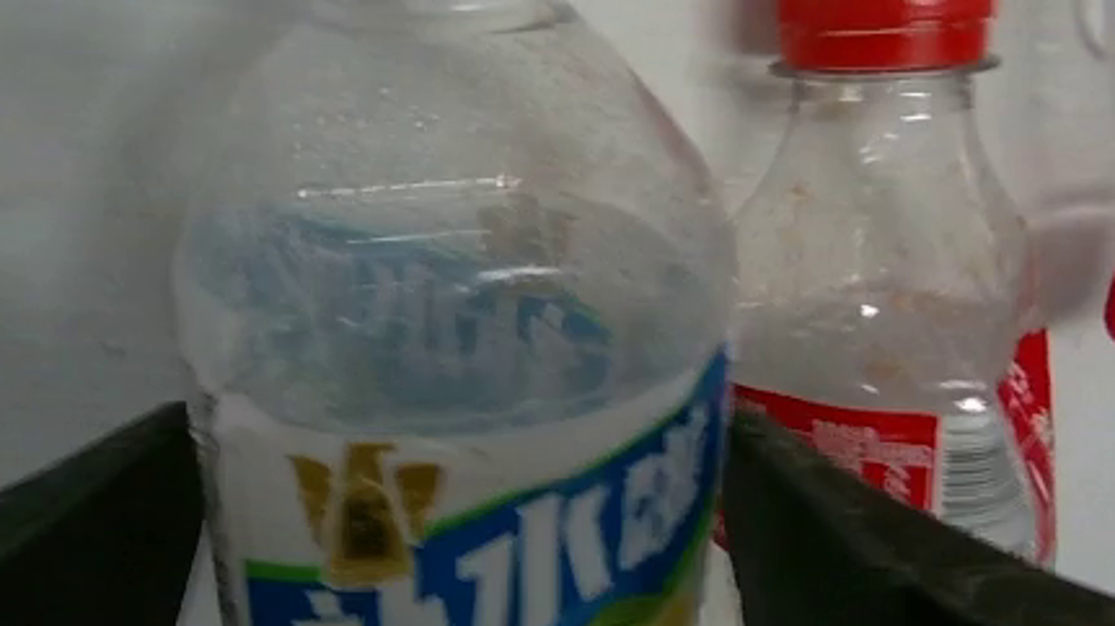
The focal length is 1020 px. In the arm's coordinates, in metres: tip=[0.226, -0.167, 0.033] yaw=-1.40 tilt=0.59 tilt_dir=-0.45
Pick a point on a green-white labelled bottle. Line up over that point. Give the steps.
Green-white labelled bottle: at (466, 536)
Spot straight below the gripper: (461, 426)
Offset right in the picture ≈ -0.015 m
Offset up in the picture ≈ 0.015 m (as if seen from straight overhead; perspective puts the point's pixel below the landing spot)
Picture right, in the arm's axes = (cos(yaw), sin(yaw)) = (cos(-1.40), sin(-1.40)) = (0.170, -0.985)
Picture up, in the arm's axes = (-sin(yaw), cos(yaw)) = (0.985, 0.170)
Move = offset right · picture right + offset up · picture up = -0.015 · (0.170, -0.985) + 0.015 · (0.985, 0.170) = (0.012, 0.017) m
Target = tip + move = (0.226, -0.167) + (0.012, 0.017) = (0.238, -0.150) m
Length of the move = √(0.012² + 0.017²) = 0.021 m
Lined up to begin with (within 0.02 m)? 0.021 ≥ 0.02, so no
